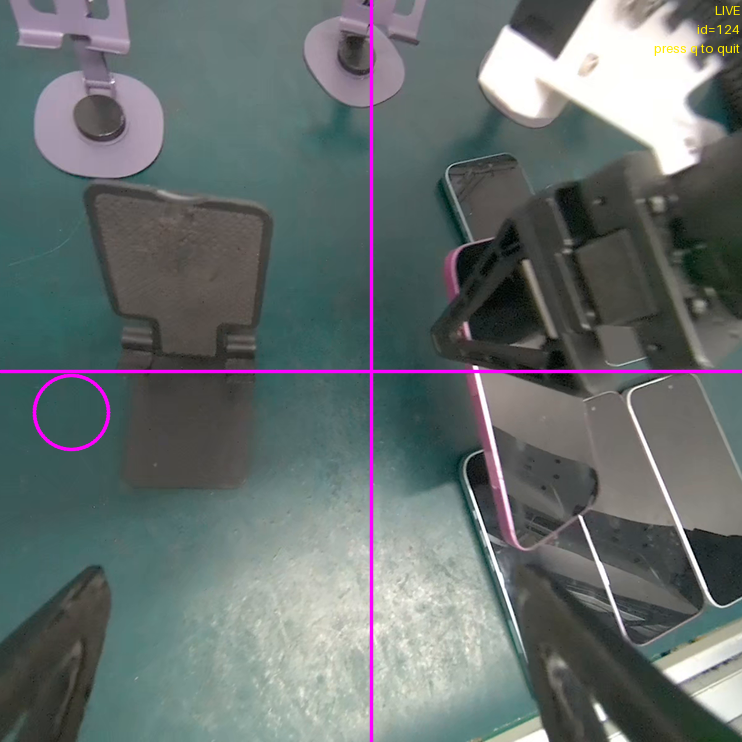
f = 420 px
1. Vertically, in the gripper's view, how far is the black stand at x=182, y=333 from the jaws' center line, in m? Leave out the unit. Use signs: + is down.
-0.003
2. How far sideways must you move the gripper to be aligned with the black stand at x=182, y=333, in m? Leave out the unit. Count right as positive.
-0.061
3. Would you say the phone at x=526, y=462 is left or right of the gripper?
right
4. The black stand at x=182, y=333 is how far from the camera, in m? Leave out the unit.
0.209
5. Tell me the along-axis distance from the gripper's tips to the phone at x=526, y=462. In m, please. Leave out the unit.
0.099
